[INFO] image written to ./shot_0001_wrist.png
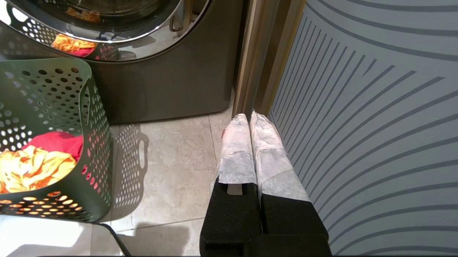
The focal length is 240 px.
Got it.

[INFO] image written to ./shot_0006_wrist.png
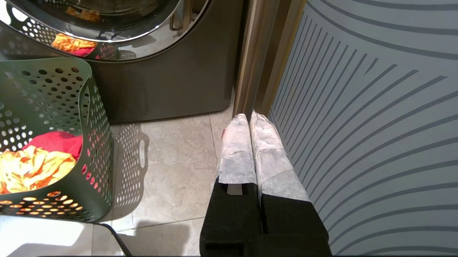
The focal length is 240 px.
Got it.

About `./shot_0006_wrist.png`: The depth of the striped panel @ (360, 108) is 0.198 m.
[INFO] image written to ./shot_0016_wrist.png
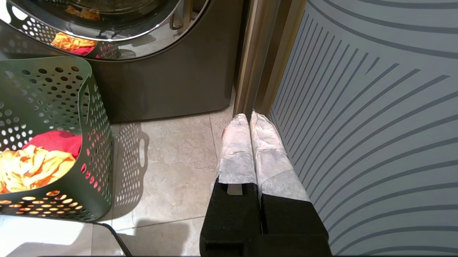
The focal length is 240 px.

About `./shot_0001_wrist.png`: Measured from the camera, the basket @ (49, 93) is 0.696 m away.
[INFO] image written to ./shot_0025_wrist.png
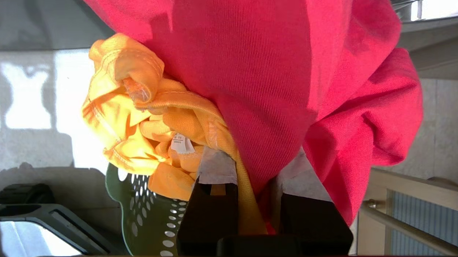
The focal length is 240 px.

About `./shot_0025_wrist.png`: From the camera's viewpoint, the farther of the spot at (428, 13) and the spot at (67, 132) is the spot at (67, 132).
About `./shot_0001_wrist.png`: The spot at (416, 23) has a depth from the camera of 0.144 m.
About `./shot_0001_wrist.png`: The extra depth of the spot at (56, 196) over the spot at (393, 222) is 0.316 m.
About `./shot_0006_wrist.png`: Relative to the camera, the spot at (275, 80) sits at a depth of 0.360 m.
